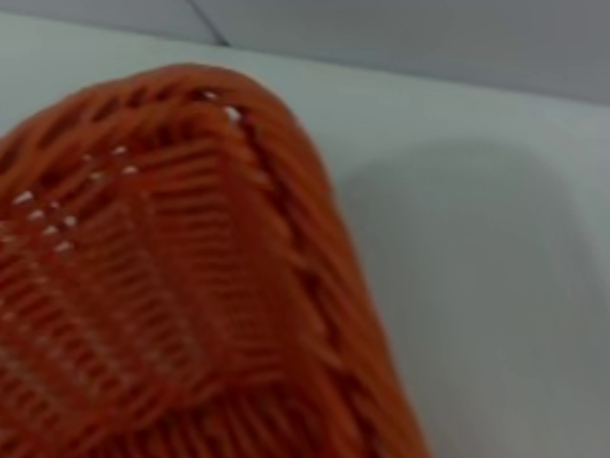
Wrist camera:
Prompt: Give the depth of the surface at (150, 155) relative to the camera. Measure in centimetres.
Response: Around 31.9 cm.

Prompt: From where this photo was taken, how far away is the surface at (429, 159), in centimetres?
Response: Around 39.1 cm.

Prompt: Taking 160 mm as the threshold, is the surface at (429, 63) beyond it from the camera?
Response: Yes.

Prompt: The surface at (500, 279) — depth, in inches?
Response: Around 14.3 in.

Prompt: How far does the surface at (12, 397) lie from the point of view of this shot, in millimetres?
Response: Around 378 mm.

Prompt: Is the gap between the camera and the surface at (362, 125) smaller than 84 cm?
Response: Yes.

